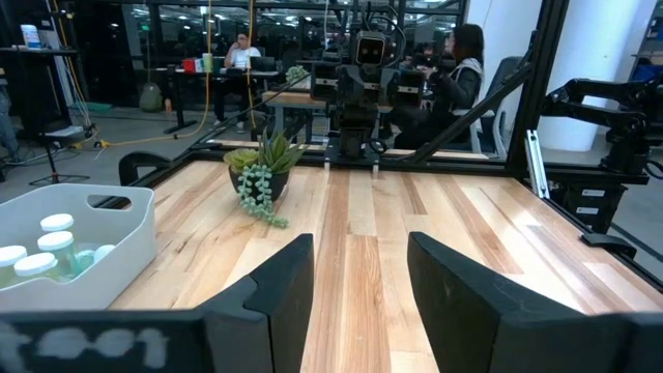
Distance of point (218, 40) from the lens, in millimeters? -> The depth is 3825 millimeters.
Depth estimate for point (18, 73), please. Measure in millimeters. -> Roughly 2846 millimeters from the viewpoint.
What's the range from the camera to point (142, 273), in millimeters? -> It's about 377 millimeters away.
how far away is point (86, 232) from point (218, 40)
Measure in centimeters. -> Around 396.5 centimeters.
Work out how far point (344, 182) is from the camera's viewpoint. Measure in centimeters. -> Somewhere near 67.3 centimeters.
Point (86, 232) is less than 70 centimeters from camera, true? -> yes
